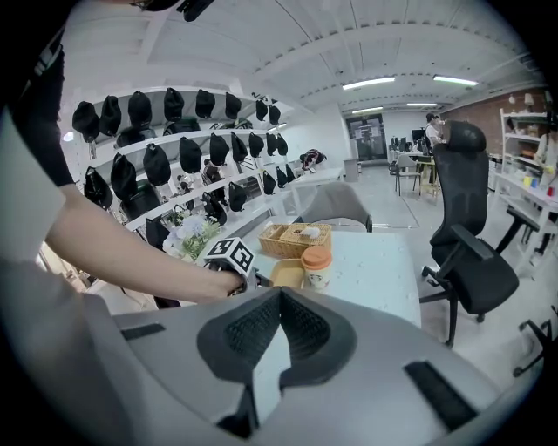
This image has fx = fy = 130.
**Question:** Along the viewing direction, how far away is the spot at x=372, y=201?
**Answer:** 2.37 m

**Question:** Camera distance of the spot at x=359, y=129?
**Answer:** 4.44 m

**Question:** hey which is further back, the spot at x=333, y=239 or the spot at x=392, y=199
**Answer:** The spot at x=392, y=199

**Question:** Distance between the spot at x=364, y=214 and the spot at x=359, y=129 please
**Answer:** 6.11 m

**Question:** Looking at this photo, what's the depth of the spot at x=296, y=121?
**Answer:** 4.33 m

